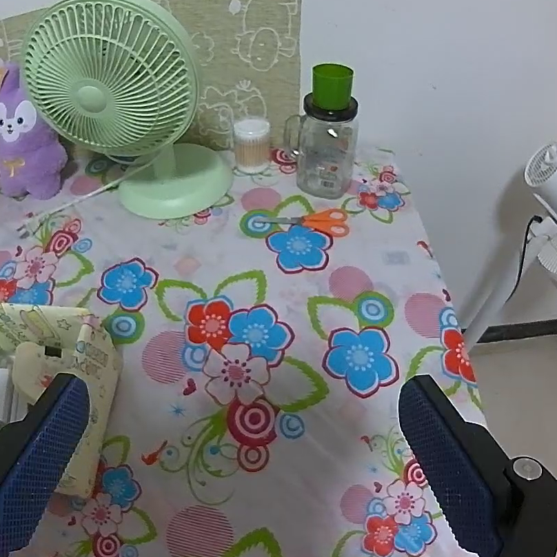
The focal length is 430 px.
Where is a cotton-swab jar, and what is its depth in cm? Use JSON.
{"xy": [251, 132], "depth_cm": 60.3}
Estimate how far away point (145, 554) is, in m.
0.299
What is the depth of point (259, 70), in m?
0.604
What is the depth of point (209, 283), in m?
0.504
